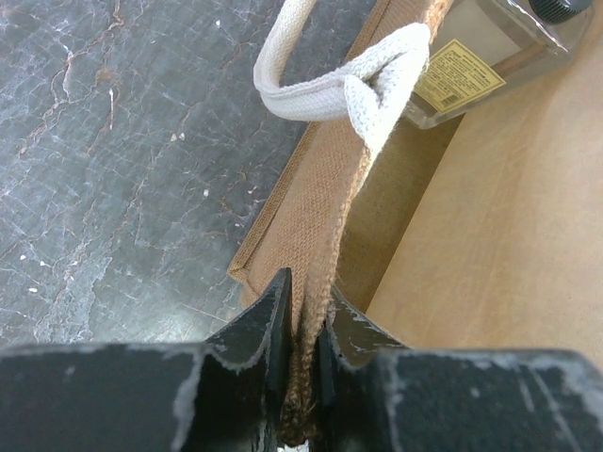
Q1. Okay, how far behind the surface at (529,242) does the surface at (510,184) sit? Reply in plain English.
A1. 3.4 cm more distance.

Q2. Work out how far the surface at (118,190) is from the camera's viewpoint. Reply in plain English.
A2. That's 30.0 cm.

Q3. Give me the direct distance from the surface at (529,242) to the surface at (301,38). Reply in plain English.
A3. That's roughly 26.3 cm.

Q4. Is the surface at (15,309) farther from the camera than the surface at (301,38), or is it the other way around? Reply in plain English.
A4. The farther one is the surface at (301,38).

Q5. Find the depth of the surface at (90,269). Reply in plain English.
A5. About 29.4 cm.

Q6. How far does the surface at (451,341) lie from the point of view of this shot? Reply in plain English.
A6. Approximately 22.9 cm.

